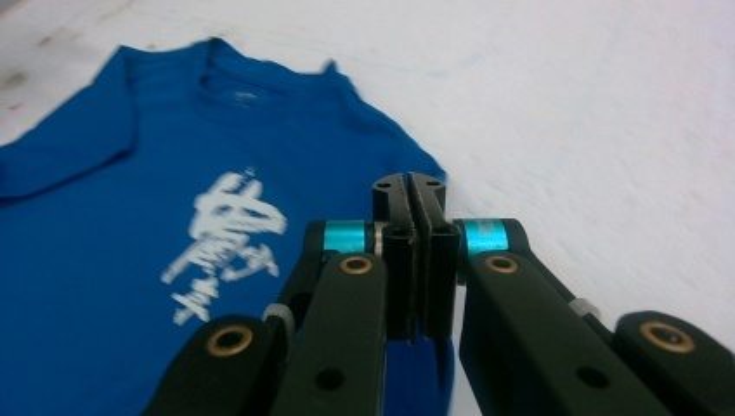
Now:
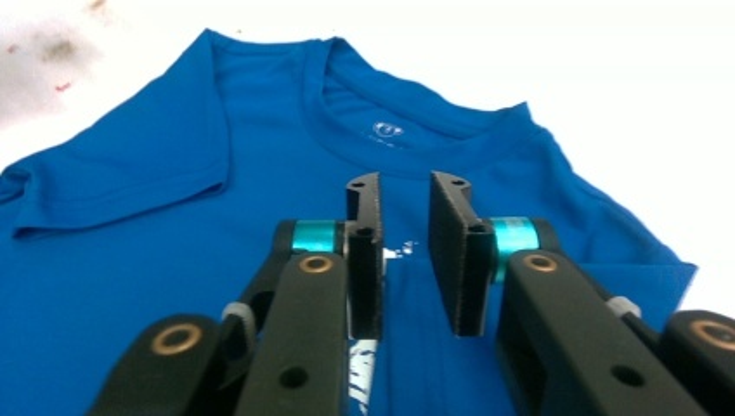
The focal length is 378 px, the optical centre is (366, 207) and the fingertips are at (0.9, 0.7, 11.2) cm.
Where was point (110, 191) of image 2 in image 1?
[47, 169]
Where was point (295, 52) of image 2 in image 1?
[184, 54]
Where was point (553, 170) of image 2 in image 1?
[346, 101]
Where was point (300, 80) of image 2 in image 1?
[189, 73]
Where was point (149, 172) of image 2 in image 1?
[77, 152]
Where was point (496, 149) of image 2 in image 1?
[311, 96]
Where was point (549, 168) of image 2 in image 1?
[343, 101]
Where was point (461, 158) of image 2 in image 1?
[290, 106]
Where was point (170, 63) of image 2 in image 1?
[96, 75]
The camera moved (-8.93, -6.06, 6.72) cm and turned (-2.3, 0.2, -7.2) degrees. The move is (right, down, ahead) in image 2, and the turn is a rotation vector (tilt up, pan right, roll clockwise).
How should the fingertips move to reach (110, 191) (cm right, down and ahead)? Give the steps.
In image 1: (47, 169)
Lens distortion: small
Without the rotation = (47, 169) rotated by (2.3, -0.2, 7.2) degrees = (51, 113)
Parallax in y = 113 − 191 = -78 px
Pixels from centre = 113 − 207 = -94 px
Depth = (focal length × move down − pixels from centre × move ahead) / parallax = (378 × (-6.06) − (-94) × 6.72) / (-78) = (-2290.68 − (-631.68)) / (-78) = -1659 / (-78) = 21.3 cm
Right of the camera ≈ -14.6 cm
Down from the camera ≈ -0.9 cm
Offset = (right, down, depth) − fingertips = (-14.6, -0.9, 21.3) − (0.9, 0.7, 11.2) = (-15.5, -1.6, 10.1) cm
Is that point where the fingertips would close? no
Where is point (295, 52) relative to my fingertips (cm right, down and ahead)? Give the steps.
In image 1: (184, 54)
Lens distortion: small
Without the rotation = (184, 54) rotated by (2.3, -0.2, 7.2) degrees = (201, 13)
Parallax in x = 201 − 295 = -94 px
Pixels from centre = 201 − 366 = -165 px
Depth = (focal length × move right − pixels from centre × move ahead) / parallax = (378 × (-8.93) − (-165) × 6.72) / (-94) = (-3375.54 − (-1108.8)) / (-94) = -2266.74 / (-94) = 24.1 cm
Right of the camera = (x − centre x) × depth / focal length = (295 − 366) × 24.1 / 378 = -4.5 cm
Down from the camera = (y − centre y) × depth / focal length = (52 − 207) × 24.1 / 378 = -9.9 cm
Offset = (right, down, depth) − fingertips = (-4.5, -9.9, 24.1) − (0.9, 0.7, 11.2) = (-5.4, -10.6, 12.9) cm
Is that point where the fingertips would close? no
